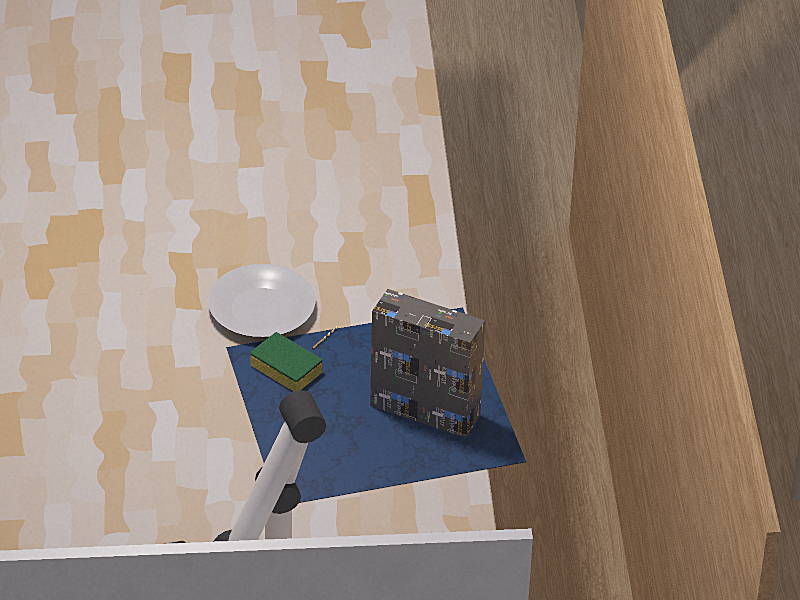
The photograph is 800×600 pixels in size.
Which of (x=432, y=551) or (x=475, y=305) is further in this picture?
(x=475, y=305)

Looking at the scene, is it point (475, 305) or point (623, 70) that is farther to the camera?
point (475, 305)

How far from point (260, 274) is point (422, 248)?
29.3 cm

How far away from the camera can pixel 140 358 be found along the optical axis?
5199 millimetres

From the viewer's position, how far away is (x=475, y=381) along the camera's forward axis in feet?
16.484

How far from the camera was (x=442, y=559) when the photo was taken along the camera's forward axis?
451.0cm

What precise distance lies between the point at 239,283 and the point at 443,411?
0.483m

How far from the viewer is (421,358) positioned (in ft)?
16.406

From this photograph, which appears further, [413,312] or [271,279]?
[271,279]

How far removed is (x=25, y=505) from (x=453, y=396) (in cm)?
70.7

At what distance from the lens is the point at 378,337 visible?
501.3 centimetres

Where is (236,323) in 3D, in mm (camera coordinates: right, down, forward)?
(-276, 40, 5256)

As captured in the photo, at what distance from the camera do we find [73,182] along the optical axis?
217.54 inches

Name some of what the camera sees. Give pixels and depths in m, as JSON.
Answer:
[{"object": "box", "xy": [427, 362], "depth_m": 5.000}]

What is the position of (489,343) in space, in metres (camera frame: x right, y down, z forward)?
(0.186, 0.090, 6.456)

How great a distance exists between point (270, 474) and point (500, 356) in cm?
184.6

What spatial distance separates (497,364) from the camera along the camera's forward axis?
21.030 feet

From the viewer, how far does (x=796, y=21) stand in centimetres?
727.6
